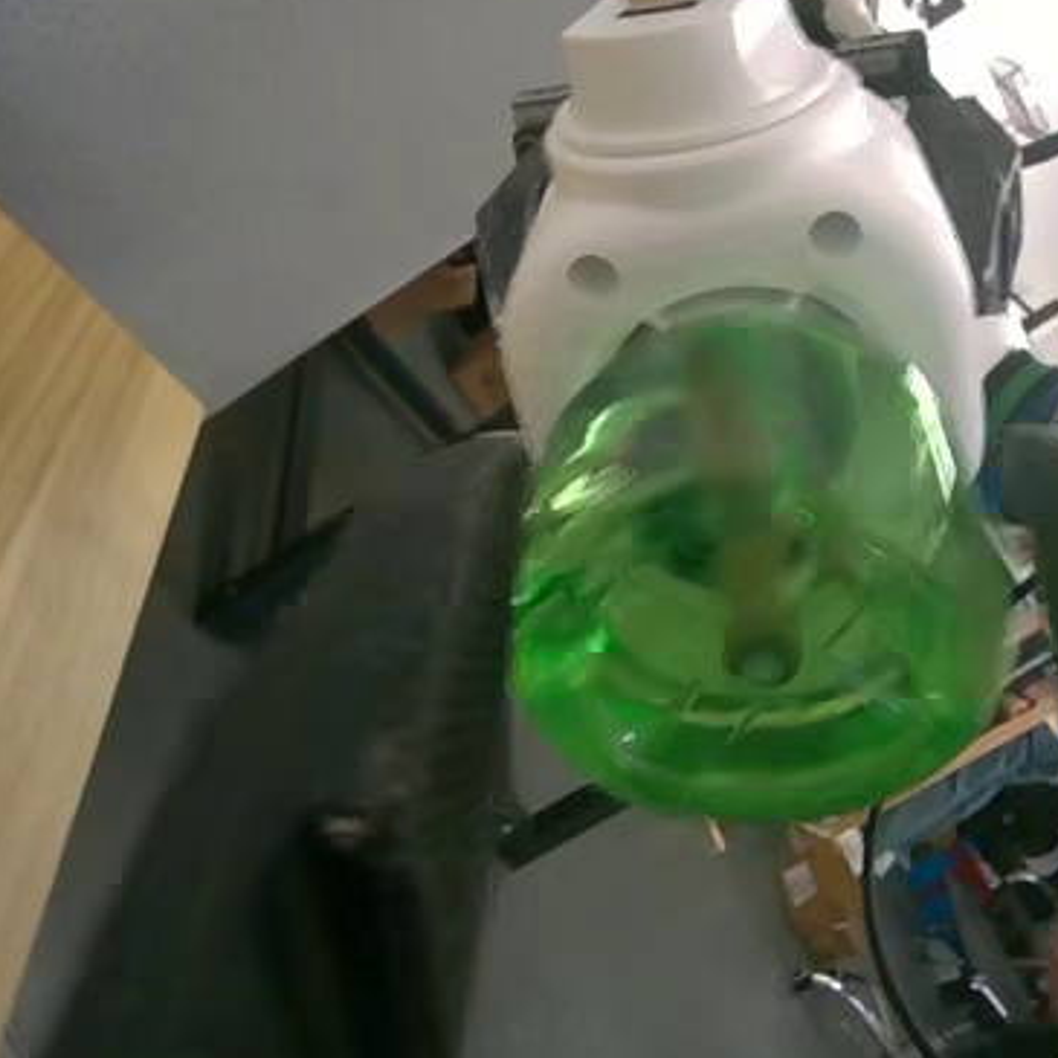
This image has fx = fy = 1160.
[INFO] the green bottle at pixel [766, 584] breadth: 1.6 in.
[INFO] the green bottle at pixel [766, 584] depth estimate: 3.7 in.
